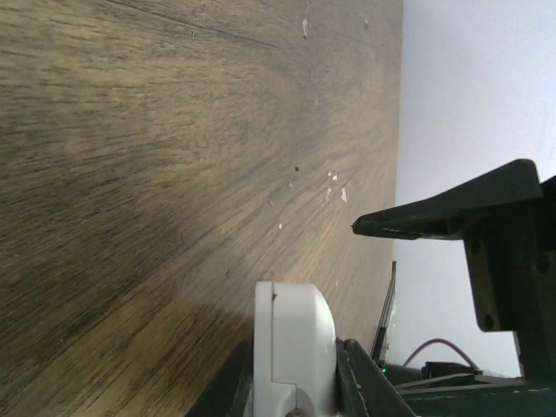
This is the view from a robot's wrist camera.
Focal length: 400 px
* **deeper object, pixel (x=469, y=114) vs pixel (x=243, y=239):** pixel (x=469, y=114)
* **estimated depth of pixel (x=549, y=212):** 6.8in
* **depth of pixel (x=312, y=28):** 8.6in
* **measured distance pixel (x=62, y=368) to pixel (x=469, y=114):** 28.6in
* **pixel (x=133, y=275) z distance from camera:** 4.0in
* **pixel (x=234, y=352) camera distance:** 3.3in
